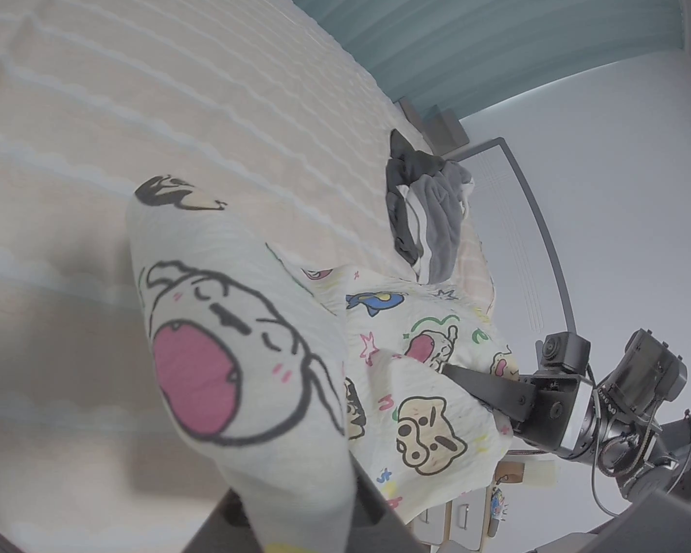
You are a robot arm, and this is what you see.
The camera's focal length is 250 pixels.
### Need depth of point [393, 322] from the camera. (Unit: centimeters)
It's roughly 18.4 centimeters from the lens.

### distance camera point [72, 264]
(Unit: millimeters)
97 millimeters or so.

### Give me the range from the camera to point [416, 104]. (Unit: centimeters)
Looks like 155.2 centimeters.

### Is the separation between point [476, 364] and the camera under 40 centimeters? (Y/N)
Y

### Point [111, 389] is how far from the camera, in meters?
0.098 meters.

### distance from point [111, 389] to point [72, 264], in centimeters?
Roughly 8.1 centimeters in a straight line.

